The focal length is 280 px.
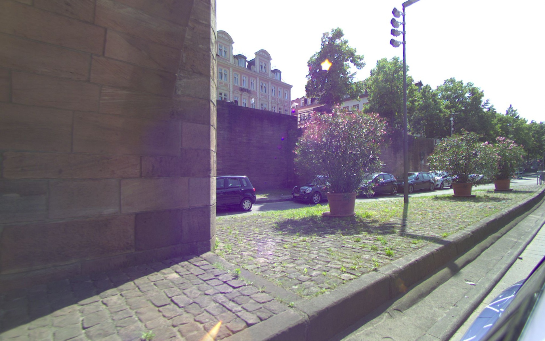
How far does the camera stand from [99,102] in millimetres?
2777

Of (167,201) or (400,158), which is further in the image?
(400,158)

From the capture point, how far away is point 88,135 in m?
2.82

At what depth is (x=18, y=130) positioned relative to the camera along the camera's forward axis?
2482 mm

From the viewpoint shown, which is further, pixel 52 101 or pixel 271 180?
pixel 271 180

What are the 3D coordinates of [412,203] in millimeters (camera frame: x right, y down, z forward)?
(4865, 1186, 9572)

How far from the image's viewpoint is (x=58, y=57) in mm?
2438

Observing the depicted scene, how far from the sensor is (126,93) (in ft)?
9.43

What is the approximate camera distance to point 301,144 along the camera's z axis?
703cm

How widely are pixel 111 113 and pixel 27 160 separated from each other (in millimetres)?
812

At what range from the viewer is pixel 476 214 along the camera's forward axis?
6.56 meters

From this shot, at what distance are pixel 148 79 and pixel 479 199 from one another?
11605 millimetres

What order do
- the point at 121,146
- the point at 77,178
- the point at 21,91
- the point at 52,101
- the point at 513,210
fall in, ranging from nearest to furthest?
the point at 21,91 < the point at 52,101 < the point at 77,178 < the point at 121,146 < the point at 513,210

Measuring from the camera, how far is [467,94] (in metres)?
42.1

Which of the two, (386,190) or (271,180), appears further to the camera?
(271,180)

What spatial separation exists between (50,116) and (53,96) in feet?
0.59

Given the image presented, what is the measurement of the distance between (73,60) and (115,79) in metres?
0.36

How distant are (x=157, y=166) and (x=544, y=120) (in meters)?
77.1

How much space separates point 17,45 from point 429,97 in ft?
148

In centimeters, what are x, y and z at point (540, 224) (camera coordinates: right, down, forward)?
(711, 146, 739)

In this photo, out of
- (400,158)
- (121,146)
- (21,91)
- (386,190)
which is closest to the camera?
(21,91)

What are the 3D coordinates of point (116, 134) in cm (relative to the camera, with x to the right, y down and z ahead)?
(-161, -33, 299)

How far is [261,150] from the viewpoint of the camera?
65.1 feet
